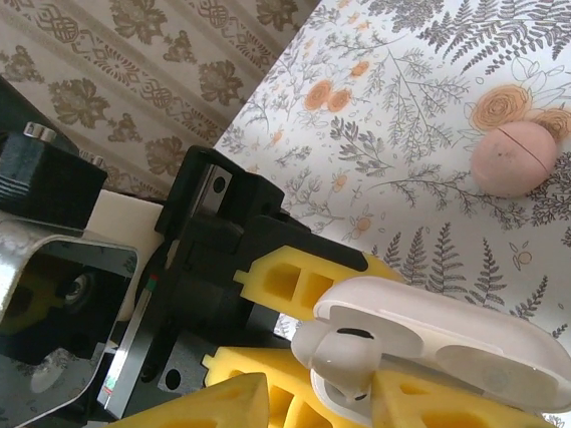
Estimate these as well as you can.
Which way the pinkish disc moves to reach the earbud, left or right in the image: left.
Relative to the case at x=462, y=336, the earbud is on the left in the image.
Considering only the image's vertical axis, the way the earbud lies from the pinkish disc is down.
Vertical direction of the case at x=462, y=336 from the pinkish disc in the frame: down
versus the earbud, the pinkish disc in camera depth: farther
